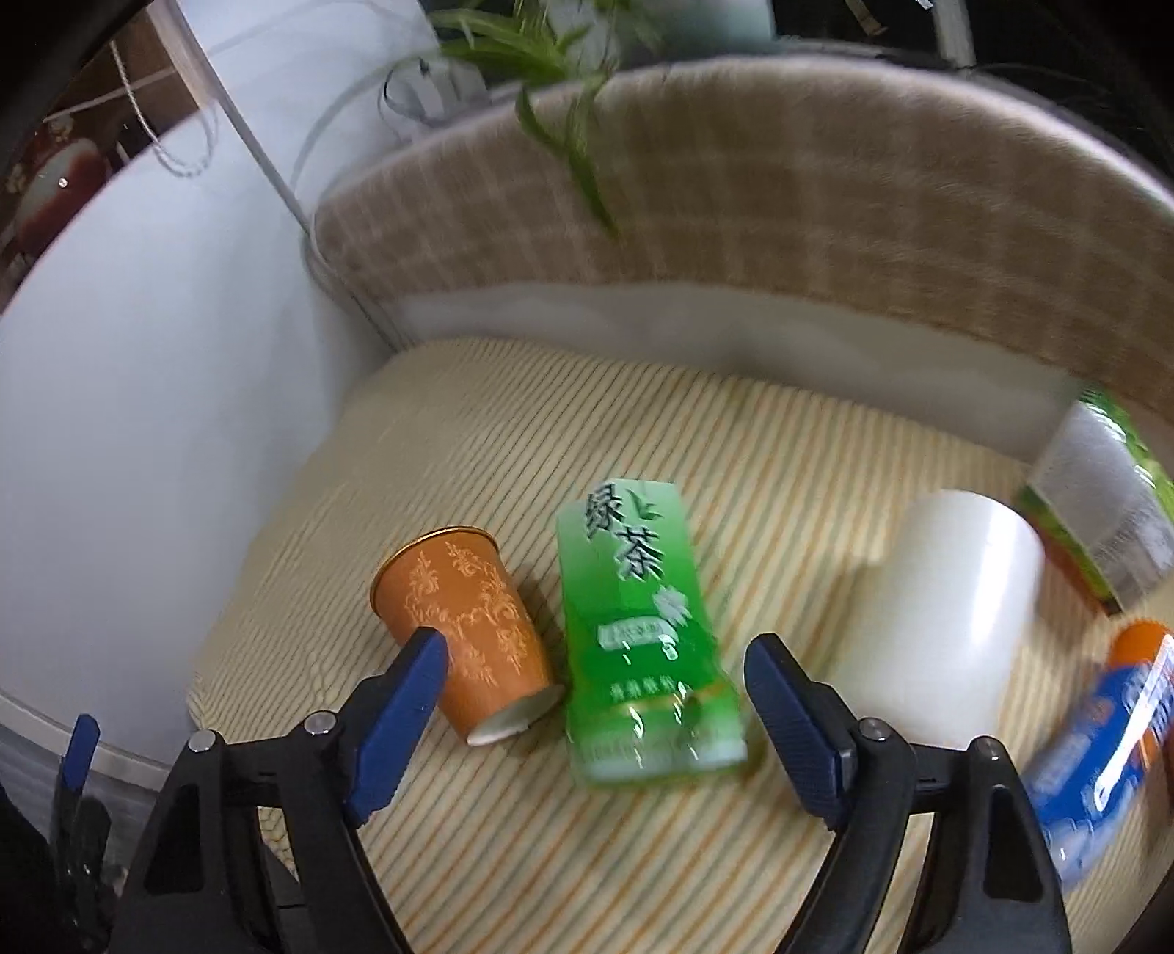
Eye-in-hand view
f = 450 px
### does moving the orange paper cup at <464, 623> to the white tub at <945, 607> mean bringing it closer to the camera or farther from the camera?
closer

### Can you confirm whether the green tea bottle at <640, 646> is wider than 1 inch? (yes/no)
yes

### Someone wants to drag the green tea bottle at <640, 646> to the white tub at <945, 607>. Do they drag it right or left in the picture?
right

